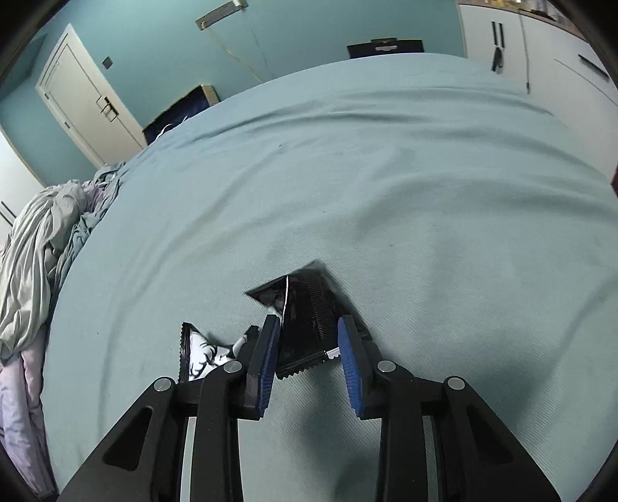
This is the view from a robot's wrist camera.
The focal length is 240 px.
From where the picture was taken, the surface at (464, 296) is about 4.7 inches away.
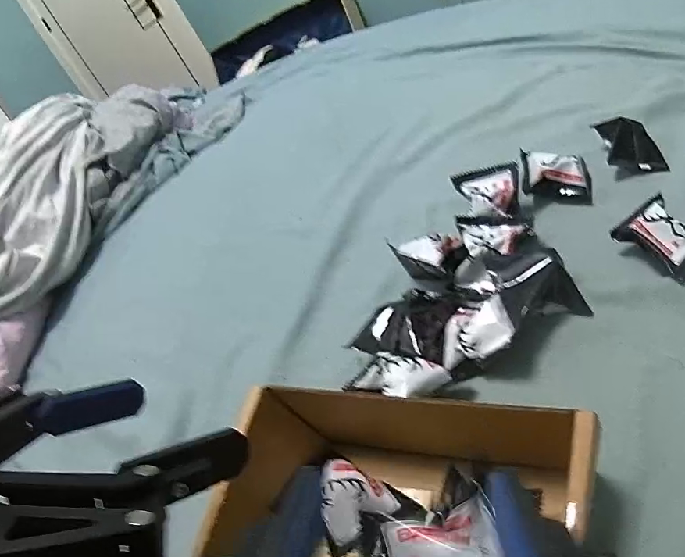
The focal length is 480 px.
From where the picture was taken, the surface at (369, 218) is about 17.5 inches away.
